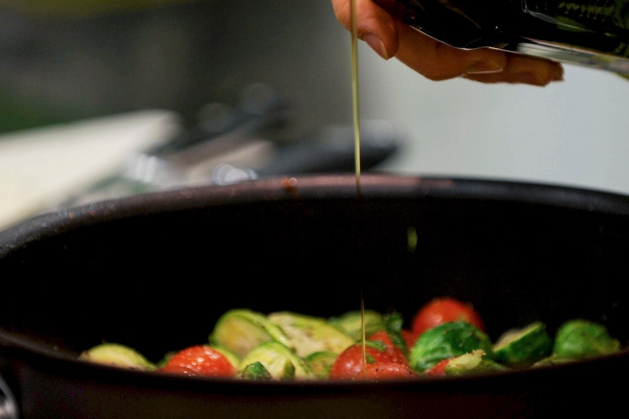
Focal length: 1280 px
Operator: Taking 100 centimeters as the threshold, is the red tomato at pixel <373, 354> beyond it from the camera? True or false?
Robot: false
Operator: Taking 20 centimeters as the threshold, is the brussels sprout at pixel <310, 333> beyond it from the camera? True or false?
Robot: true
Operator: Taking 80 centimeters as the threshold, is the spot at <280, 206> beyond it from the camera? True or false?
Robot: false
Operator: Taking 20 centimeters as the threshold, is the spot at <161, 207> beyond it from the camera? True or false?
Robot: true
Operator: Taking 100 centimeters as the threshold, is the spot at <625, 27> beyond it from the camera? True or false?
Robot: false
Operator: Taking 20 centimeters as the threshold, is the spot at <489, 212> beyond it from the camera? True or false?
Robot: true
